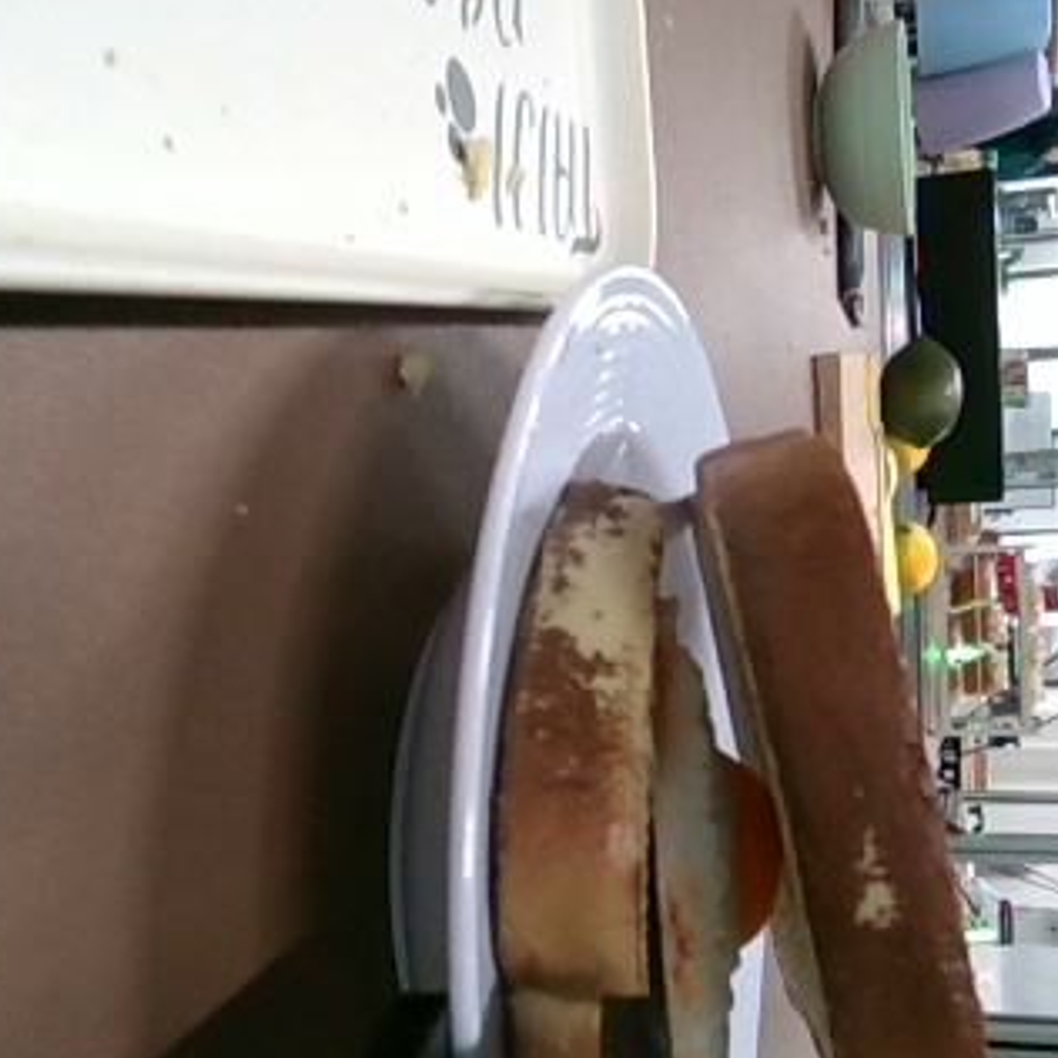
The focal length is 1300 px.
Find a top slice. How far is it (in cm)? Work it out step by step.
Position in the image: (848, 815)
Opposite edges: (779, 805), (930, 776)
Span in pixels = √((930 - 779)² + (805 - 776)²) = 154 px
True span ≈ 2.0 cm
Distance from the camera = focal length · true span / span in pixels = 1300 · 2.0 / 154 = 16.9 cm
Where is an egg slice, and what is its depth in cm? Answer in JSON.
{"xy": [691, 862], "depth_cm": 18.6}
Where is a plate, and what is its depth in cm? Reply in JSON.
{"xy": [631, 376], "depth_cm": 24.9}
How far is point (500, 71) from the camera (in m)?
0.266
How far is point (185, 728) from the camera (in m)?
0.160
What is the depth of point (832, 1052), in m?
0.172
